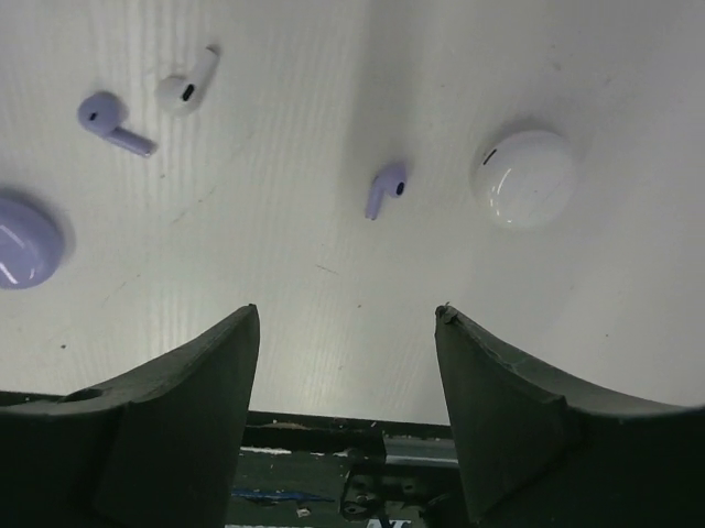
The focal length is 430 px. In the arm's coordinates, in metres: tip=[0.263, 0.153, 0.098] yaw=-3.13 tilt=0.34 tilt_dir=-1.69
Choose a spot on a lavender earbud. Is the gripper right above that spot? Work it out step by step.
Lavender earbud: pixel (101, 110)
Where the gripper would land: (340, 210)
Gap right in the picture ≈ -0.102 m
Gap up in the picture ≈ 0.054 m
Picture right, in the arm's axes = (cos(yaw), sin(yaw)) = (cos(-3.13), sin(-3.13)) = (-1.000, -0.012)
Picture up, in the arm's axes = (-sin(yaw), cos(yaw)) = (0.012, -1.000)
Move = gap right × picture right + gap up × picture up = -0.102 × (-1.000, -0.012) + 0.054 × (0.012, -1.000) = (0.103, -0.053) m
New position = tip + move = (0.263, 0.153) + (0.103, -0.053) = (0.366, 0.100) m
Length of the move = √(0.103² + (-0.053)²) = 0.116 m
Lined up (within 0.02 m)? 0.116 ≥ 0.02, so no
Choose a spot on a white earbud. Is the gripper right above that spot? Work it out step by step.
White earbud: pixel (180, 94)
Where the gripper would land: (340, 210)
Gap right in the picture ≈ -0.066 m
Gap up in the picture ≈ 0.061 m
Picture right, in the arm's axes = (cos(yaw), sin(yaw)) = (cos(-3.13), sin(-3.13)) = (-1.000, -0.012)
Picture up, in the arm's axes = (-sin(yaw), cos(yaw)) = (0.012, -1.000)
Move = gap right × picture right + gap up × picture up = -0.066 × (-1.000, -0.012) + 0.061 × (0.012, -1.000) = (0.067, -0.060) m
New position = tip + move = (0.263, 0.153) + (0.067, -0.060) = (0.330, 0.093) m
Length of the move = √(0.067² + (-0.060)²) = 0.090 m
Lined up (within 0.02 m)? 0.090 ≥ 0.02, so no
